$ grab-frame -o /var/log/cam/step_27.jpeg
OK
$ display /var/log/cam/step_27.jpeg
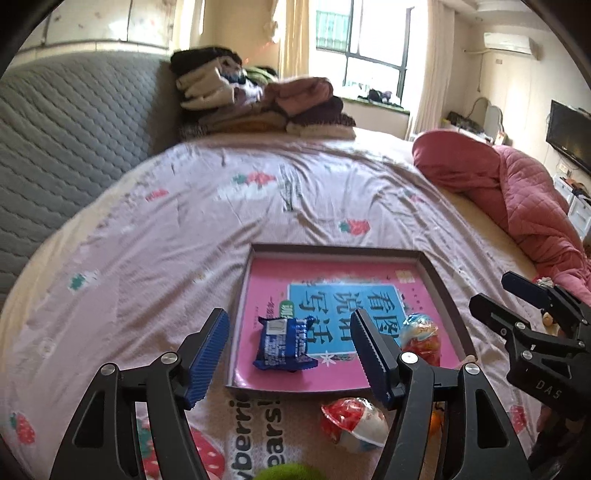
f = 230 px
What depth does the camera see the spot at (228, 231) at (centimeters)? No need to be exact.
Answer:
41 cm
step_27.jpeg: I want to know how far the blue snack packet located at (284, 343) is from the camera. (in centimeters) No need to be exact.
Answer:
23 cm
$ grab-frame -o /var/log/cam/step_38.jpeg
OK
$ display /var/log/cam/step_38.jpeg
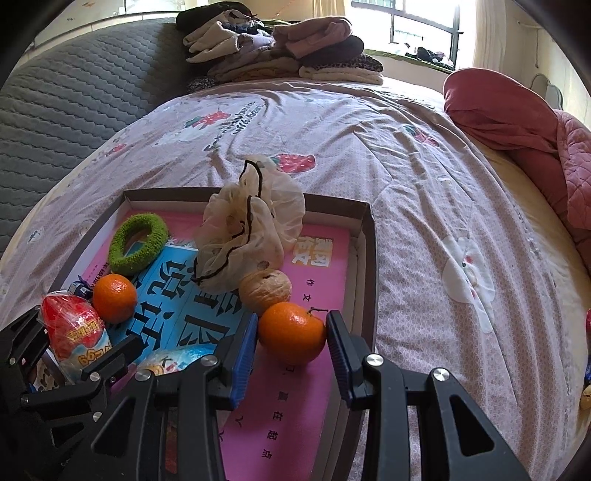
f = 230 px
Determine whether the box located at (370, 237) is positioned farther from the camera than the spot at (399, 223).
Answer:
No
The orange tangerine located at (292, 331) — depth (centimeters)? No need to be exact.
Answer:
10 cm
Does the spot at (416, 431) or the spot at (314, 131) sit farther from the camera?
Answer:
The spot at (314, 131)
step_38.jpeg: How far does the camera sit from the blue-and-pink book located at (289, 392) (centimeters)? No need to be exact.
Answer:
12 cm
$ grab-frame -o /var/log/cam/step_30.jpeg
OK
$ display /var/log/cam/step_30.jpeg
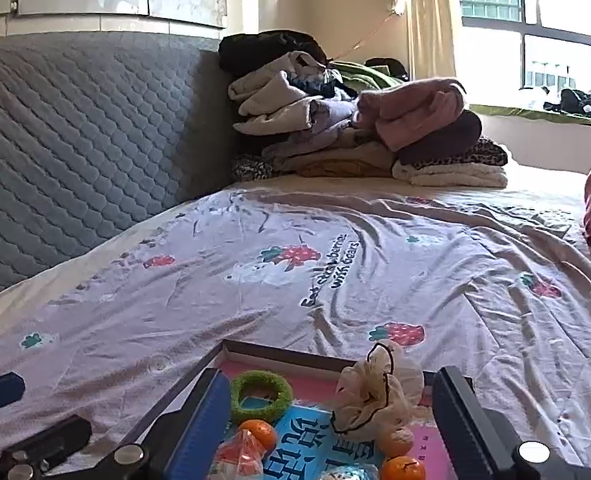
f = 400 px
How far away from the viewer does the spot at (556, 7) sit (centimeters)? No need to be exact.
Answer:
244 cm
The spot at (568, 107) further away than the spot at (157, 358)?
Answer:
Yes
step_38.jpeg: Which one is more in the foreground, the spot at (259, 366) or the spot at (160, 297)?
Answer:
The spot at (259, 366)
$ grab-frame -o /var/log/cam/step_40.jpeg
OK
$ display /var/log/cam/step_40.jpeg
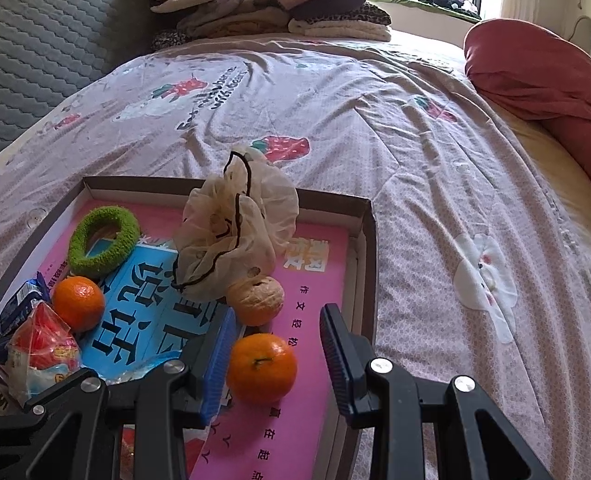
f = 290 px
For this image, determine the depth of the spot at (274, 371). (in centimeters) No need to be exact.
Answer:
13 cm
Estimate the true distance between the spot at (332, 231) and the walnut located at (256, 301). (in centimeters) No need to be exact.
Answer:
9 cm
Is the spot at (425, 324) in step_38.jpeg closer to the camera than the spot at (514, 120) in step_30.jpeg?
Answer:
Yes
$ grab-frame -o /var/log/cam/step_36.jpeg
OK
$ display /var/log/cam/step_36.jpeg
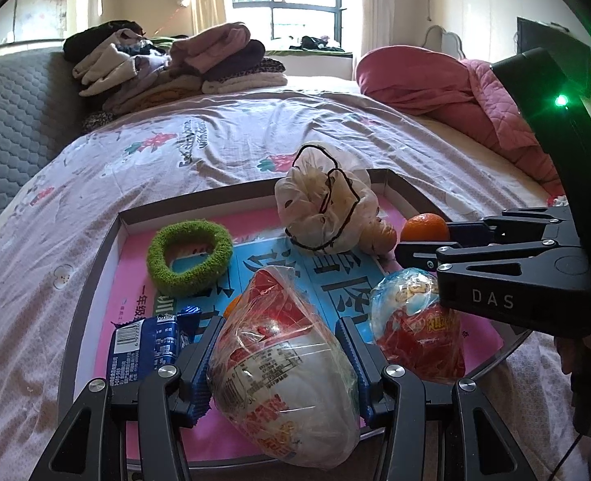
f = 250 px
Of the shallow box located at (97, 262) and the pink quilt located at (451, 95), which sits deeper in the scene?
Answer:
The pink quilt
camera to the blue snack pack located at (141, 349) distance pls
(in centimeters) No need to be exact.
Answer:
11 cm
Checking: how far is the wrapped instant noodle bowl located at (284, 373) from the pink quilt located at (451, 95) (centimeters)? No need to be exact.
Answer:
83 cm
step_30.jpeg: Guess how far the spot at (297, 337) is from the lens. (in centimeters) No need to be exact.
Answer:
52 cm
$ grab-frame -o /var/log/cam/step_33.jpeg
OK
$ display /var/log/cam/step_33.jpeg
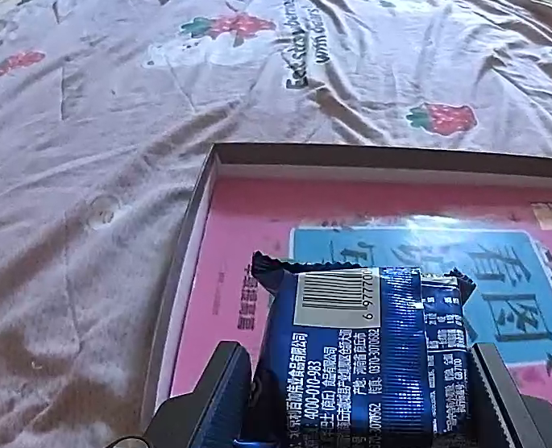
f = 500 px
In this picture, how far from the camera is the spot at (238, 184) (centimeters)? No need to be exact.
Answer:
36 cm
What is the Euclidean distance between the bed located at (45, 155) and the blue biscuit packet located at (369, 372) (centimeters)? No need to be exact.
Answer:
37 cm
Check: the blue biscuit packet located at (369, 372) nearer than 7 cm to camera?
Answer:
No
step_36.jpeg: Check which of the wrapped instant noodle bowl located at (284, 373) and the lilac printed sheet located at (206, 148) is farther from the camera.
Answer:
The lilac printed sheet
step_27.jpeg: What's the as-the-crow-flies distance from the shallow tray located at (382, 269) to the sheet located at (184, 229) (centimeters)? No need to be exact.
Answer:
37 cm
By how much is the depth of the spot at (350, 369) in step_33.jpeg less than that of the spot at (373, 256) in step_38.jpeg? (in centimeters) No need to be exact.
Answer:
4 cm
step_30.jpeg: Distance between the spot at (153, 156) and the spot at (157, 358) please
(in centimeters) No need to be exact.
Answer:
83 cm
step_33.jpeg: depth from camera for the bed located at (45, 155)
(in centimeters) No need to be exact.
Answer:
39 cm
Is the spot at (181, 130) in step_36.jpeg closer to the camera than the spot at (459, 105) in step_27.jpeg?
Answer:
Yes
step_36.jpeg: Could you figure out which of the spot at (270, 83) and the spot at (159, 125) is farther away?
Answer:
The spot at (270, 83)
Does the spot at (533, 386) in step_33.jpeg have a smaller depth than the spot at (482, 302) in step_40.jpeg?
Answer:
No
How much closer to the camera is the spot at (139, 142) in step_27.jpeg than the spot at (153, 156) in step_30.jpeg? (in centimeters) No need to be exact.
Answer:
41 cm
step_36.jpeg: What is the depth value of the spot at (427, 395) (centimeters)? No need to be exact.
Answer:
6 cm
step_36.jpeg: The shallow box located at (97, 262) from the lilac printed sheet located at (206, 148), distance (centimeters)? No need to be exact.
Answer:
27 cm
